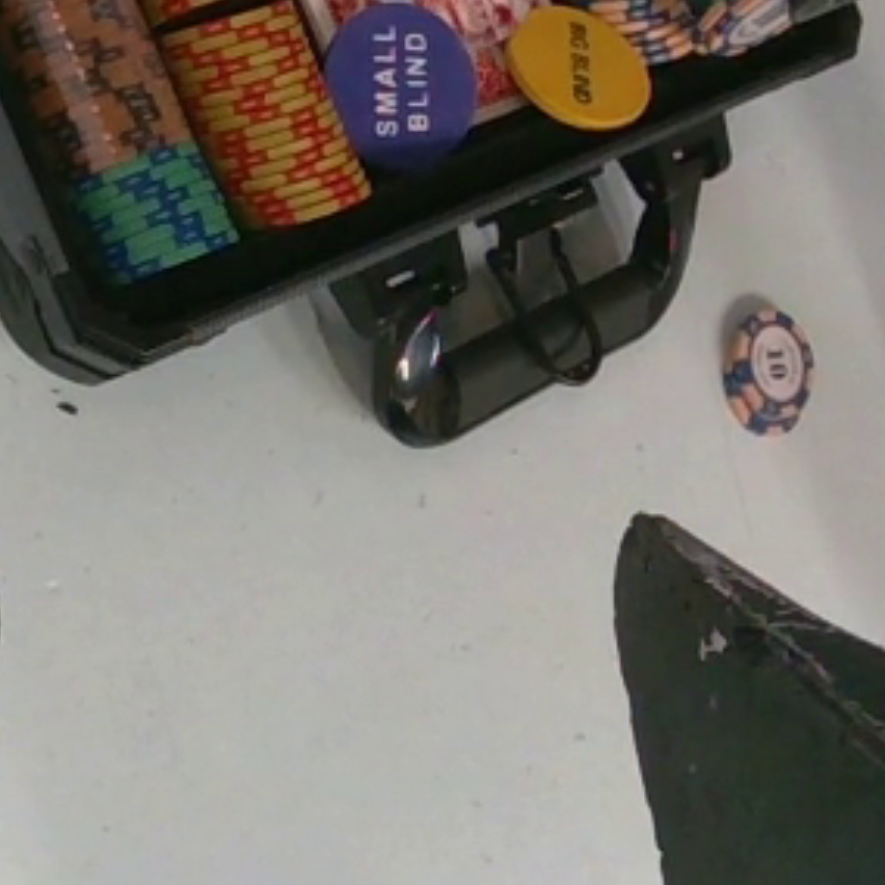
Q1. The yellow disc located at (574, 63) and the purple disc located at (400, 79): distance? (Unit: cm) Just the number.
A1. 6.5

Q2. Tell me the width of the yellow disc located at (574, 63) in the real world. (Unit: cm) Just the number.
A2. 4.5

